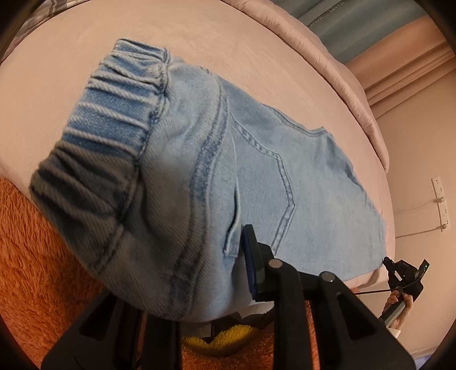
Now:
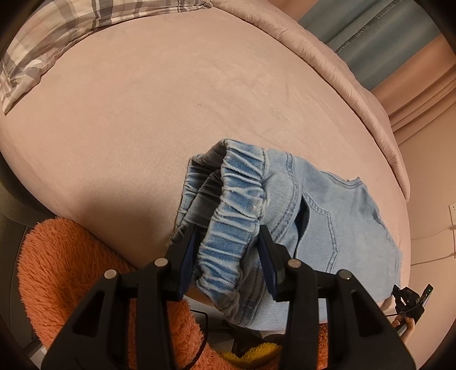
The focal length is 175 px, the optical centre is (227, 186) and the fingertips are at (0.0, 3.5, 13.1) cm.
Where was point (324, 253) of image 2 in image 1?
[273, 204]
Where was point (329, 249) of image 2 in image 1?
[282, 200]
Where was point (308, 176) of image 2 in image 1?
[236, 104]
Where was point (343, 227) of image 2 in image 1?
[302, 176]
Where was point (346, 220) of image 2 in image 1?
[307, 171]
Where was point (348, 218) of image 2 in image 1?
[311, 170]
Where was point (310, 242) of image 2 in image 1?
[250, 186]
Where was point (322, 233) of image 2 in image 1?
[269, 177]
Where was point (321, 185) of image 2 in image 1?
[259, 117]
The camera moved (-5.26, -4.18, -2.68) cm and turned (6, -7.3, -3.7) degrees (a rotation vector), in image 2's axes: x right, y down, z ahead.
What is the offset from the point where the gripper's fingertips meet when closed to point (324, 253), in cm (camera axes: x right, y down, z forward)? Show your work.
Same point in image 1: (273, 204)
Lens distortion: too large to triangulate
Depth by eye ≈ 16.8 cm
Right of the camera ≈ 11.0 cm
Down from the camera ≈ 7.7 cm
Offset = (right, down, depth) − fingertips = (11.0, 7.7, 16.8) − (0.0, 3.5, 13.1) = (11.0, 4.2, 3.7) cm
Between the fingers? no
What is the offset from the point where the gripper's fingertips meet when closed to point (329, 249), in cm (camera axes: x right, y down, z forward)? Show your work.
Same point in image 1: (282, 200)
Lens distortion: too large to triangulate
Depth by eye ≈ 17.4 cm
Right of the camera ≈ 12.2 cm
Down from the camera ≈ 7.5 cm
Offset = (right, down, depth) − fingertips = (12.2, 7.5, 17.4) − (0.0, 3.5, 13.1) = (12.2, 4.0, 4.3) cm
Between the fingers? no
